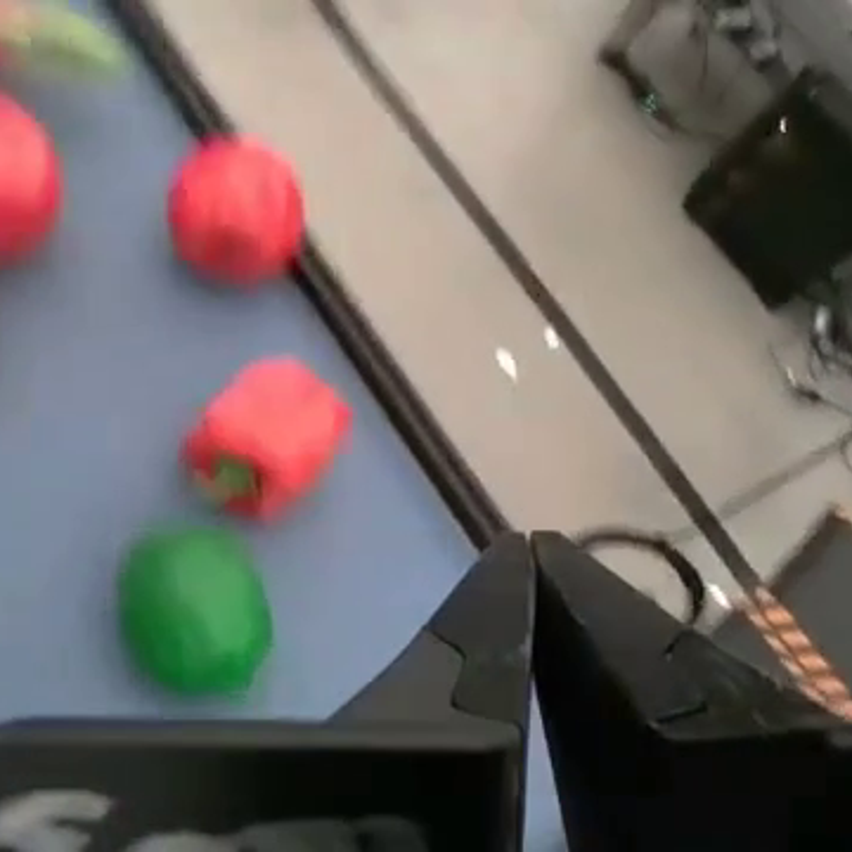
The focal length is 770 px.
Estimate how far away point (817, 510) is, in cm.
203.1
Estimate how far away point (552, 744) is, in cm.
8.9
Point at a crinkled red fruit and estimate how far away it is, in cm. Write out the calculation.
Position in the image: (235, 197)
Opposite edges: (236, 138), (236, 282)
Size in pixels = 282 − 138 = 144 px
Physical size ≈ 8.4 cm
Distance = focal length × physical size ÷ size in pixels = 770 × 8.4 ÷ 144 = 44.9 cm
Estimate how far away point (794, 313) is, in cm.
241.1
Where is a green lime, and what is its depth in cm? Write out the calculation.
Position in the image: (197, 623)
Opposite edges: (195, 528), (195, 692)
Size in pixels = 692 − 528 = 164 px
Physical size ≈ 7.3 cm
Distance = focal length × physical size ÷ size in pixels = 770 × 7.3 ÷ 164 = 34.3 cm
